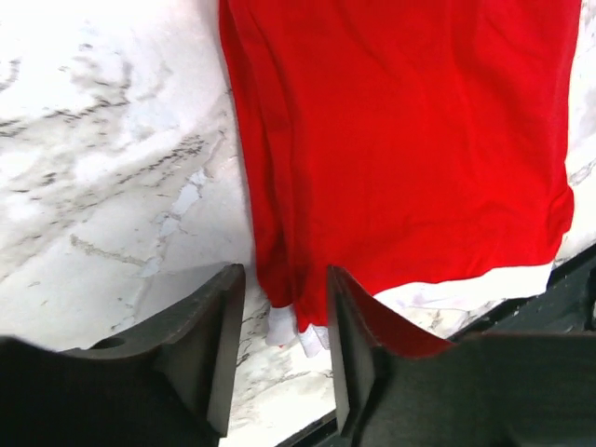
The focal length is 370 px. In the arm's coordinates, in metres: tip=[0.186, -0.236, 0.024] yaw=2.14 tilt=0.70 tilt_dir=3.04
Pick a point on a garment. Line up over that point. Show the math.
Garment: at (402, 125)
Spot straight below the gripper: (278, 268)
Offset right in the image ≈ 0.062 m
Offset up in the image ≈ 0.056 m
Image right, in the arm's axes = (cos(yaw), sin(yaw)) = (cos(2.14), sin(2.14)) = (-0.539, 0.842)
Image up, in the arm's axes = (-sin(yaw), cos(yaw)) = (-0.842, -0.539)
Move = offset right × image right + offset up × image up = 0.062 × (-0.539, 0.842) + 0.056 × (-0.842, -0.539) = (-0.081, 0.022) m
Goal = tip + move = (0.186, -0.236) + (-0.081, 0.022) = (0.105, -0.214) m
Distance to move = √((-0.081)² + 0.022²) = 0.084 m
Lined up before moving (within 0.02 m)? 0.084 ≥ 0.02, so no
